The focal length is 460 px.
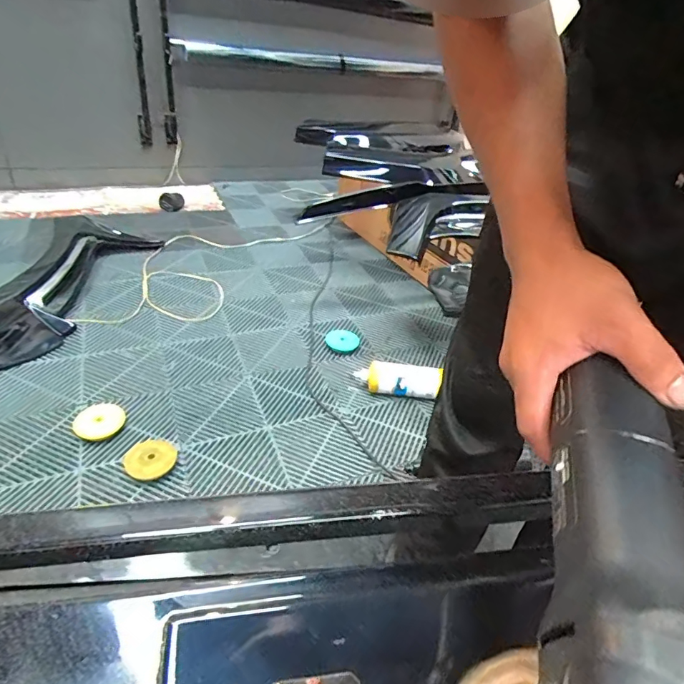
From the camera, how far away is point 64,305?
4.388 feet

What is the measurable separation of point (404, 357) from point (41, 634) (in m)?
1.131

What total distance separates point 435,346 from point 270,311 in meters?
0.517

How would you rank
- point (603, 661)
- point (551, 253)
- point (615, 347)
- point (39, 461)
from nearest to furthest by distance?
point (603, 661) → point (615, 347) → point (551, 253) → point (39, 461)

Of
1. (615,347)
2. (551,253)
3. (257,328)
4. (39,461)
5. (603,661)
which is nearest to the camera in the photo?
(603,661)

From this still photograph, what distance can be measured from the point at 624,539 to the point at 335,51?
2.575m

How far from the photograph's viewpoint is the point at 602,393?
0.259 meters

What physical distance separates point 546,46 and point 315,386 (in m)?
0.958

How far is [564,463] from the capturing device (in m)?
0.244

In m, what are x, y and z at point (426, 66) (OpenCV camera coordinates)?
(0.453, -1.470, 2.478)

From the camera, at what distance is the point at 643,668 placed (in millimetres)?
160

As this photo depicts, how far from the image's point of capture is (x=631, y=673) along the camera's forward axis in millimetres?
162

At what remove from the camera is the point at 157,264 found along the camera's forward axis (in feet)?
5.187

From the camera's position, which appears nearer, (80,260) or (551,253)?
(551,253)

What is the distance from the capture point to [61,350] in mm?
1213

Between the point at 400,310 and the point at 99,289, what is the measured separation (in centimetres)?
95.0

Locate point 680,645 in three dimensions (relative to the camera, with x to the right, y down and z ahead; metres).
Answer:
(0.119, 0.107, 0.163)

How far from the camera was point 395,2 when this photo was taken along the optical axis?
7.617 feet

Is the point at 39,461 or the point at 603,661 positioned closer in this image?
the point at 603,661

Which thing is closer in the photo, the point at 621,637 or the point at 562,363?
the point at 621,637

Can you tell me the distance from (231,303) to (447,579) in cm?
126.3

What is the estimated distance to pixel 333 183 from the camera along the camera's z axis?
7.503 ft

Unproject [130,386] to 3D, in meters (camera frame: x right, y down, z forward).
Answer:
(-0.514, 0.109, 1.128)
